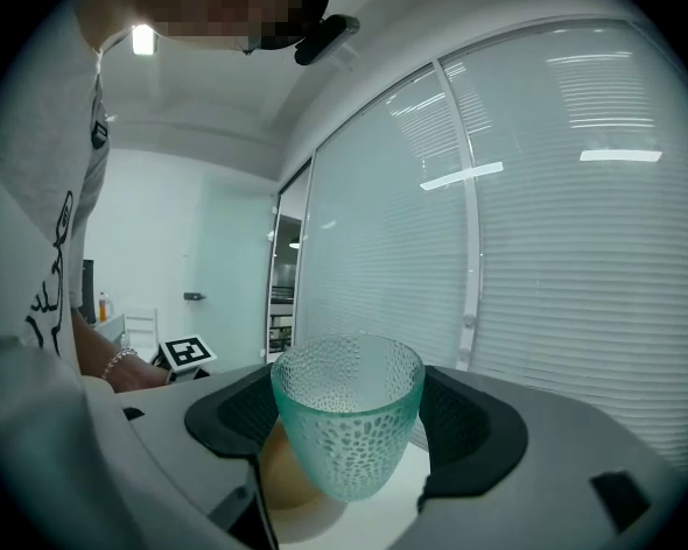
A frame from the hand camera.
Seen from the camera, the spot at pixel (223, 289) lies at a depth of one hundred fifty-seven centimetres.
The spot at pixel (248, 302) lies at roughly one hundred seventy-three centimetres from the camera.
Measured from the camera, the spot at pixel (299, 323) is one hundred fourteen centimetres away.
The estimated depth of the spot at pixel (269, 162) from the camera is one hundred eighty-eight centimetres.
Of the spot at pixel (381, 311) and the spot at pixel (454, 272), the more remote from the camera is the spot at pixel (381, 311).
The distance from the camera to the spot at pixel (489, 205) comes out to thirty-nine centimetres.
